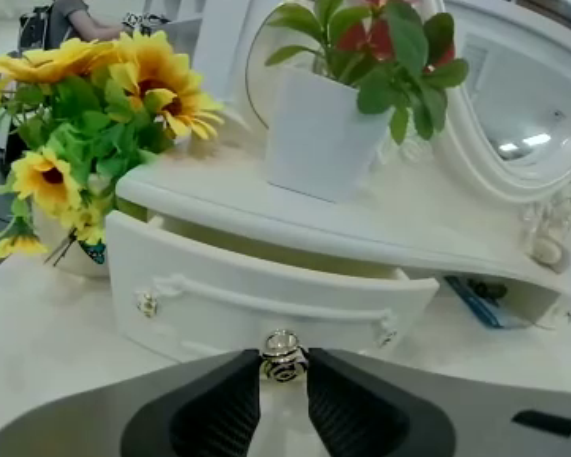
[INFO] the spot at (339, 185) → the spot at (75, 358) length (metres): 0.192
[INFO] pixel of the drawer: (268, 302)
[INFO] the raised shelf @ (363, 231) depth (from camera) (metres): 0.131
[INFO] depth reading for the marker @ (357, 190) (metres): no marker in this image
